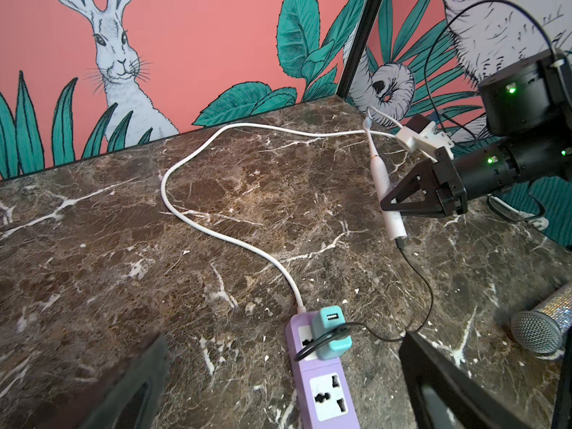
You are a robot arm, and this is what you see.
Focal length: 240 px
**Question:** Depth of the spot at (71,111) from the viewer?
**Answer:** 40.5 cm or so.

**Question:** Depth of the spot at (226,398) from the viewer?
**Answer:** 26.1 cm or so.

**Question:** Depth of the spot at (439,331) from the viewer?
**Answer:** 35.7 cm or so.

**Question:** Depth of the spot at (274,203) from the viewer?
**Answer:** 44.6 cm or so.

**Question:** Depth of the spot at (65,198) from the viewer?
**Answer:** 36.9 cm or so.

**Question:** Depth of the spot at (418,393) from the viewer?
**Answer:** 8.8 cm or so.

